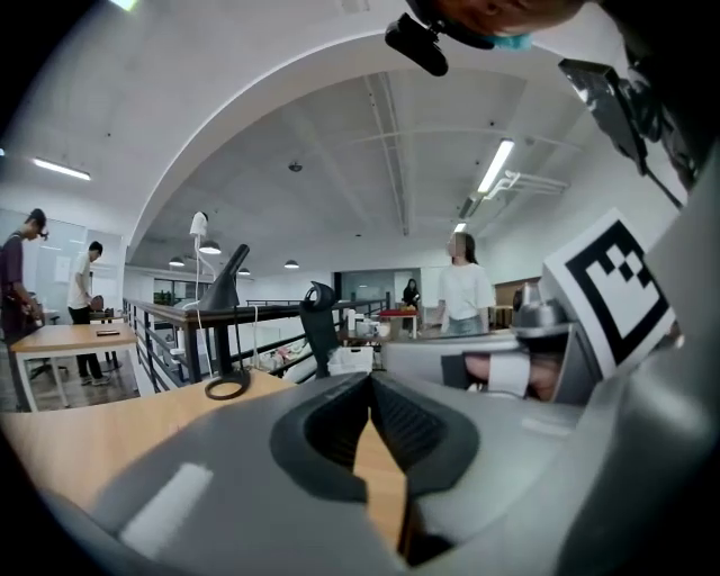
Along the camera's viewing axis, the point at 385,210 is 4.54 m out.
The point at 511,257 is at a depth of 3.60 m.
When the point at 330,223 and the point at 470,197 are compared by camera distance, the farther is the point at 330,223.
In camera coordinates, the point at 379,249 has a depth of 5.64 m.
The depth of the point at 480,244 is 4.91 m.
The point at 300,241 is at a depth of 5.94 m.
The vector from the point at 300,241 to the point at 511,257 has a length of 6.67 m.
